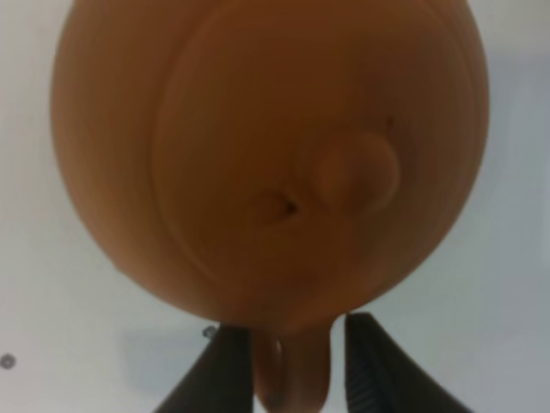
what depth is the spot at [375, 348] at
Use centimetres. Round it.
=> around 10 cm
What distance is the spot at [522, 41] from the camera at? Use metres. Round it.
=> around 0.16 m
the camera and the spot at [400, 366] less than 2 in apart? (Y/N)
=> N
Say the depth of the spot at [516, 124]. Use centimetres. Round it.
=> around 17 cm
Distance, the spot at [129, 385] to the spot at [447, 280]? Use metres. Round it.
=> around 0.11 m
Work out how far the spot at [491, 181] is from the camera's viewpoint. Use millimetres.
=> around 174 mm
